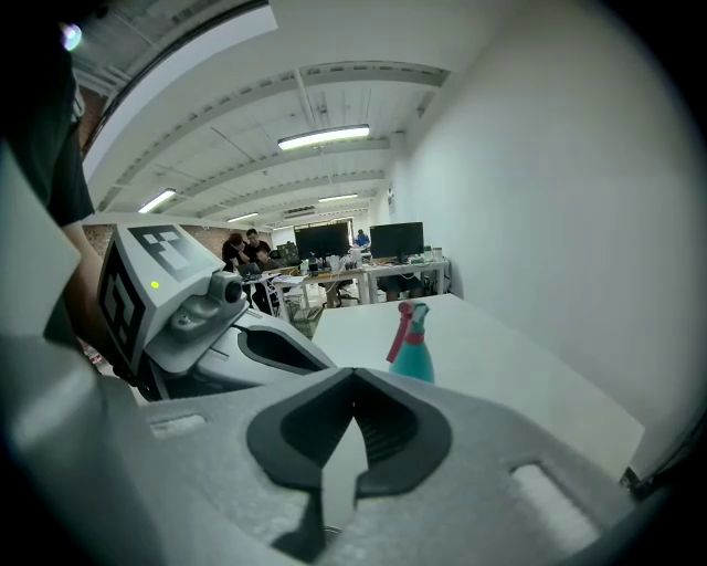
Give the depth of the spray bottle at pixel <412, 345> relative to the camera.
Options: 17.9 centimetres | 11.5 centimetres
17.9 centimetres

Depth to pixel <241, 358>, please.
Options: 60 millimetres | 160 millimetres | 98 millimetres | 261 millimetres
98 millimetres

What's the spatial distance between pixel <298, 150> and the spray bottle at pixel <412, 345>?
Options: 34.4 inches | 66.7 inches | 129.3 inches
129.3 inches

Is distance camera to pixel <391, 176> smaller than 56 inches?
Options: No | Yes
No

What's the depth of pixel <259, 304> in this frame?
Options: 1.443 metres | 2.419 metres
2.419 metres

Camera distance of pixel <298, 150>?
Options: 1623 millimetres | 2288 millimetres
2288 millimetres

